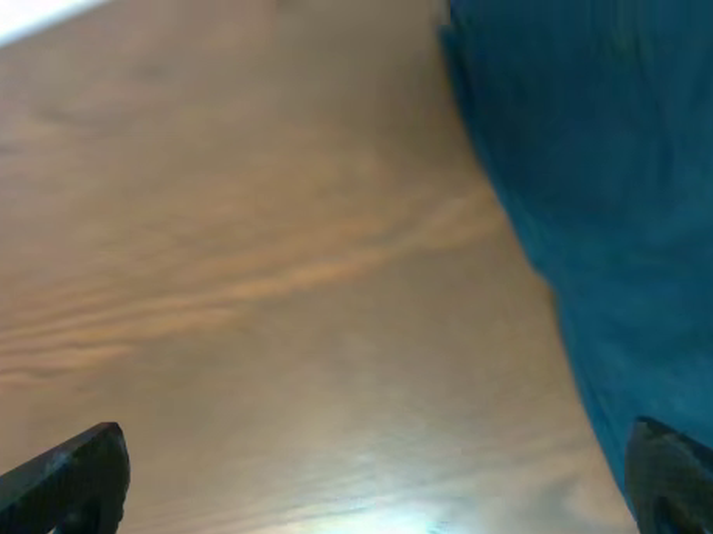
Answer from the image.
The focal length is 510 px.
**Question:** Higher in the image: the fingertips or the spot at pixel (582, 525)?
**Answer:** the fingertips

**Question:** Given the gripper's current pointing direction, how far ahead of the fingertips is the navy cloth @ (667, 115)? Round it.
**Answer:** ~30cm

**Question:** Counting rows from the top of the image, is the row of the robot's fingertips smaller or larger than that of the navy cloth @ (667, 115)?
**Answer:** larger

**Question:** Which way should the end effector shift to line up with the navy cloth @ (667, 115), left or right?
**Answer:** right

